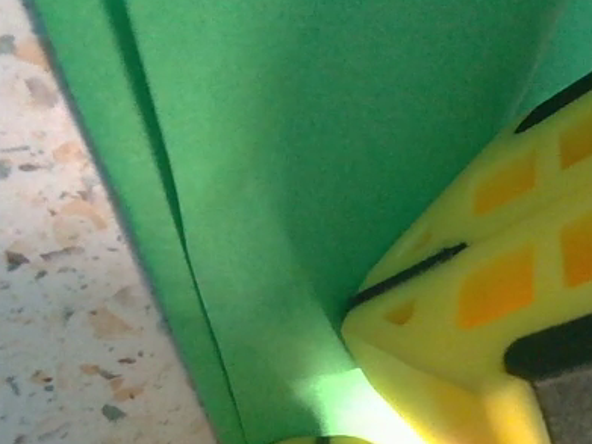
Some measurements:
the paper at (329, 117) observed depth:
7.8 centimeters
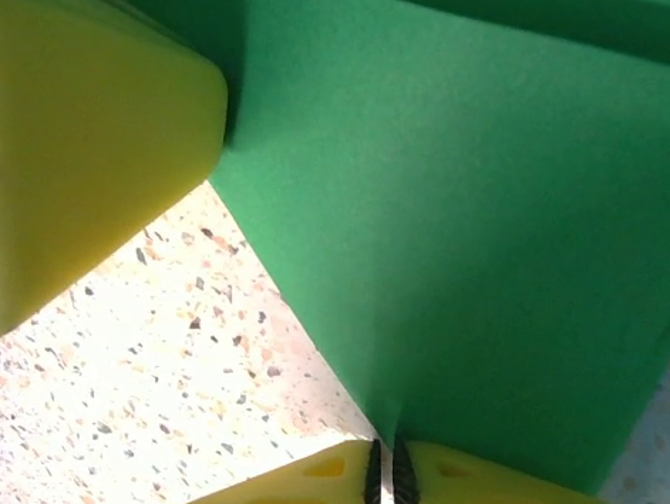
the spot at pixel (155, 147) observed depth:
6.6 centimeters
